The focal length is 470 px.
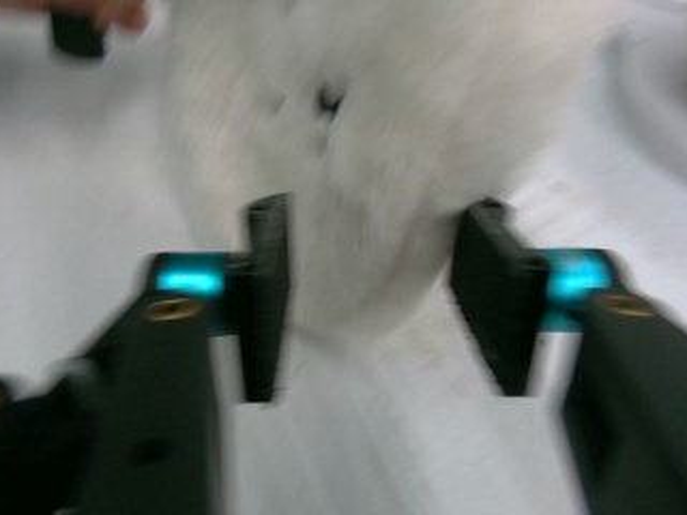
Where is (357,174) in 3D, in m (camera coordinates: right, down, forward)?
(0.003, -0.019, 0.107)

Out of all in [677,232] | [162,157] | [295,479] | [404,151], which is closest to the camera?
[404,151]

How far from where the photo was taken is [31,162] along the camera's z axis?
20.6 cm

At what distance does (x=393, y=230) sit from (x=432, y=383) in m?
0.064

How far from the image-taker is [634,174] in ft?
0.672

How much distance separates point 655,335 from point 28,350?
173 mm

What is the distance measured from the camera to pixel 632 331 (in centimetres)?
6.7

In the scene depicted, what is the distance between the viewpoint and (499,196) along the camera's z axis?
108mm

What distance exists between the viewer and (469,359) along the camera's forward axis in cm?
15.2

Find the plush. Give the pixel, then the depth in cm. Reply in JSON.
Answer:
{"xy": [363, 140], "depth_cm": 10.5}

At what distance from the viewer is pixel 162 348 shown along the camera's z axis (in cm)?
6.3

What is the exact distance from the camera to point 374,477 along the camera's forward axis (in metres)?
0.131

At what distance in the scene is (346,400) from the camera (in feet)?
0.472

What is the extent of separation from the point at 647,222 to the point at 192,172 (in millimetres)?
189

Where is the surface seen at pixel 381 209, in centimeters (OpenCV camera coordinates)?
(0.8, -1.1, 10.5)

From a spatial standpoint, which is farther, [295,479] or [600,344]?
[295,479]

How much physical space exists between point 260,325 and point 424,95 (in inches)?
2.20

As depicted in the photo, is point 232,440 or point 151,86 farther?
point 151,86
